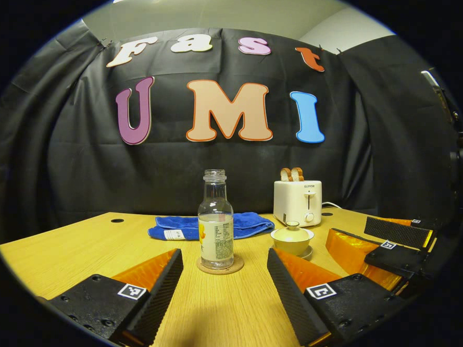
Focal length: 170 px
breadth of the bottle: 5.5 centimetres
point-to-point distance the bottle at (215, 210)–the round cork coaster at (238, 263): 13.6 centimetres
